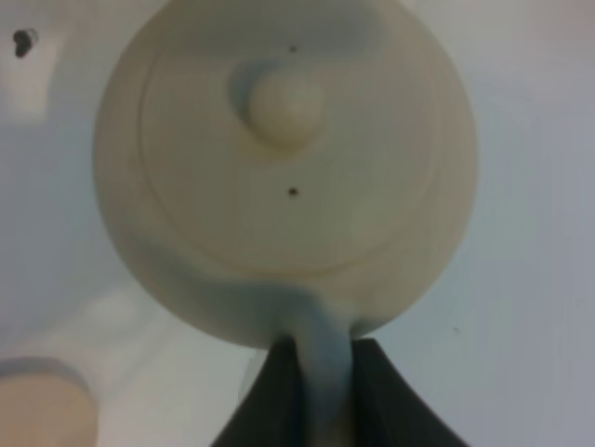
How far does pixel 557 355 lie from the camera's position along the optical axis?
34.3cm

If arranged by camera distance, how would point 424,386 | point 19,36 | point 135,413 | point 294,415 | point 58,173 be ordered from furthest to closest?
point 424,386 > point 135,413 > point 58,173 > point 19,36 > point 294,415

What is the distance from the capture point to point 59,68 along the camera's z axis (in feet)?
0.603

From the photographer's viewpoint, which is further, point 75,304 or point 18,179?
point 75,304

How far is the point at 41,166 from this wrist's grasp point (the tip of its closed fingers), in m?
0.125

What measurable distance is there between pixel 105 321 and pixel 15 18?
5.10 inches

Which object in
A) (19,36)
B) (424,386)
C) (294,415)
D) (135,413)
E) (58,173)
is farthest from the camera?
(424,386)

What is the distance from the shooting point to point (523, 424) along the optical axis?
1.168 feet

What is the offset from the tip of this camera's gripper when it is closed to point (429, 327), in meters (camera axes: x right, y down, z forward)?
(0.073, 0.030, 0.211)

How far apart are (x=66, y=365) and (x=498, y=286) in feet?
0.758

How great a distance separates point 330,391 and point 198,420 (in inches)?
10.39

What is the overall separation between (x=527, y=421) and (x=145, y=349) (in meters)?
0.239

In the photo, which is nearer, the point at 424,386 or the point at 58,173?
the point at 58,173

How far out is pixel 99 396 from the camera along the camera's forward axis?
257 mm

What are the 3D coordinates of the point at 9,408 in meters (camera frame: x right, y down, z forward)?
(-0.105, 0.067, 0.208)

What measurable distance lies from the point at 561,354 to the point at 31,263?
0.969ft

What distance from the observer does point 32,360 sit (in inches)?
8.60

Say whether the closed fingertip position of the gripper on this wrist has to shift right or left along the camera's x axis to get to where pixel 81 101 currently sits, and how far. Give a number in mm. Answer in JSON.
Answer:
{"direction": "left", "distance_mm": 77}

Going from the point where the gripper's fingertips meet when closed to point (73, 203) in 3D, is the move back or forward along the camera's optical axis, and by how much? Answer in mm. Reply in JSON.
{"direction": "forward", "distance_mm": 88}

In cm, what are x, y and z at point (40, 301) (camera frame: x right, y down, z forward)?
(-9.6, 2.8, 21.2)

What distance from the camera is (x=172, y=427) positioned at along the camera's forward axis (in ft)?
1.077

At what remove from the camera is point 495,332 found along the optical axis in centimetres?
33.5

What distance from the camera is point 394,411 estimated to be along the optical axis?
0.086 m

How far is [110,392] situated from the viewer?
26.5 centimetres

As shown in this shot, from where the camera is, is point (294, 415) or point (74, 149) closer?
point (294, 415)

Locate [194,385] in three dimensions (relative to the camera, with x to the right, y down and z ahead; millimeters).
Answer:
(-60, 91, 325)

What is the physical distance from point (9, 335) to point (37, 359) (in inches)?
0.74
